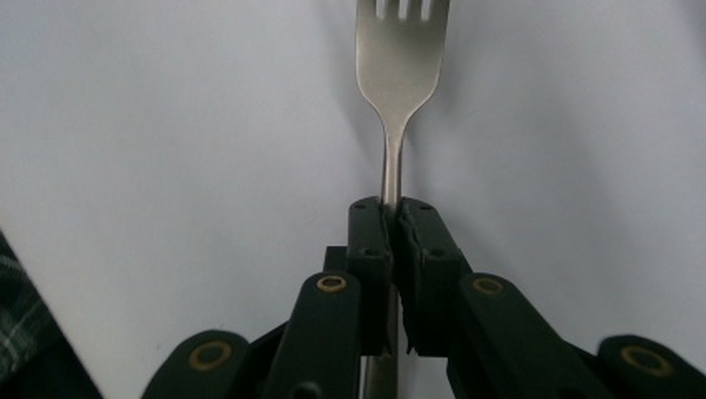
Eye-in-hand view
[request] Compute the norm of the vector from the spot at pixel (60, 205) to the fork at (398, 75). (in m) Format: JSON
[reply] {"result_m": 0.137}
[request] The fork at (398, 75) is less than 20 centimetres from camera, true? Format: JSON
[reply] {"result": true}
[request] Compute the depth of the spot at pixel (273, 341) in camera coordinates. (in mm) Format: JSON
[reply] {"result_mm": 66}
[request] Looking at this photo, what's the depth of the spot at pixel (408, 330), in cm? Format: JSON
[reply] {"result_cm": 8.1}
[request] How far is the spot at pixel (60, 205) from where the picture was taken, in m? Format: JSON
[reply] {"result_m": 0.139}
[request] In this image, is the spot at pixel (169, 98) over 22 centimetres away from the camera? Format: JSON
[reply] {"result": false}
